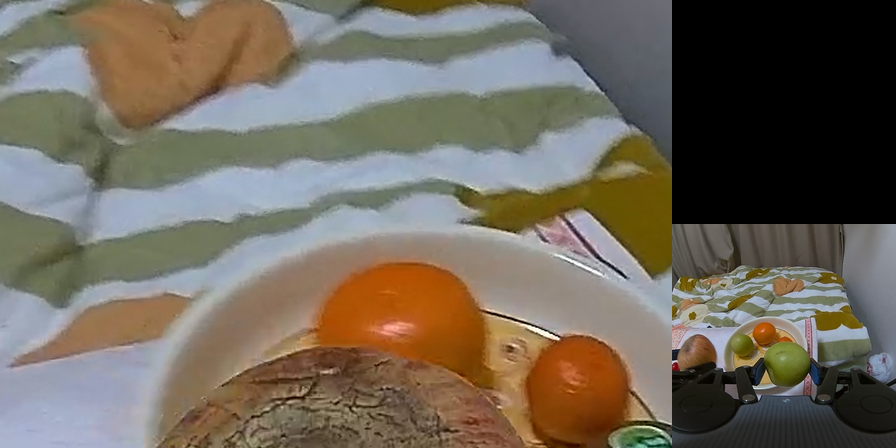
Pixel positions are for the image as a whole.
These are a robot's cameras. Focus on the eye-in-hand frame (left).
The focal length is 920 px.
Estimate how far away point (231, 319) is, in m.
0.317
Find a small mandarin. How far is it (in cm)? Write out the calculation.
Position in the image: (576, 386)
Endpoints: (529, 411), (627, 368)
Span in pixels = √((627 - 529)² + (411 - 368)²) = 107 px
True span ≈ 3.6 cm
Depth = focal length · true span / span in pixels = 920 · 3.6 / 107 = 31.0 cm
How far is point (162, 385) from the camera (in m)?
0.285
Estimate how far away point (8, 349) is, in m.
0.584
